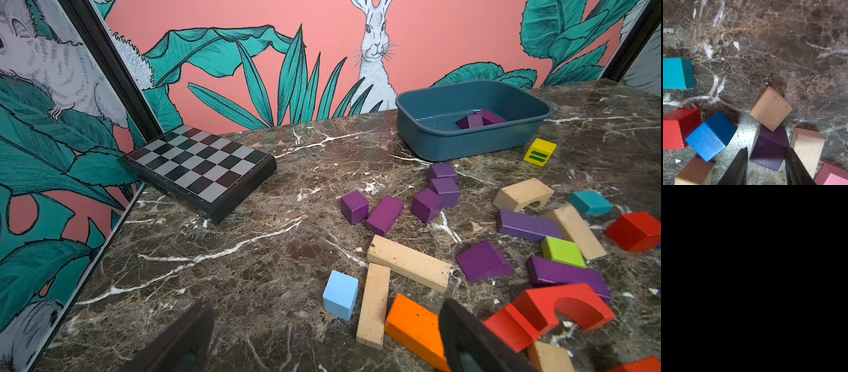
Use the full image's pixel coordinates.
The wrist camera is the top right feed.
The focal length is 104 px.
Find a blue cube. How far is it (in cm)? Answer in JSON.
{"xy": [711, 136], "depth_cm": 9.5}
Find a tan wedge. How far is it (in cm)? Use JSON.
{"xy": [807, 147], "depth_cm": 10.9}
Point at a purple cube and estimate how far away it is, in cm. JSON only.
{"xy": [770, 137], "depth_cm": 9.7}
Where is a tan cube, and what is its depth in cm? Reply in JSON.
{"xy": [771, 109], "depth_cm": 9.8}
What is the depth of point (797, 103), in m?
0.115
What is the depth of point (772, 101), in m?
0.096
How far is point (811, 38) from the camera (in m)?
0.101
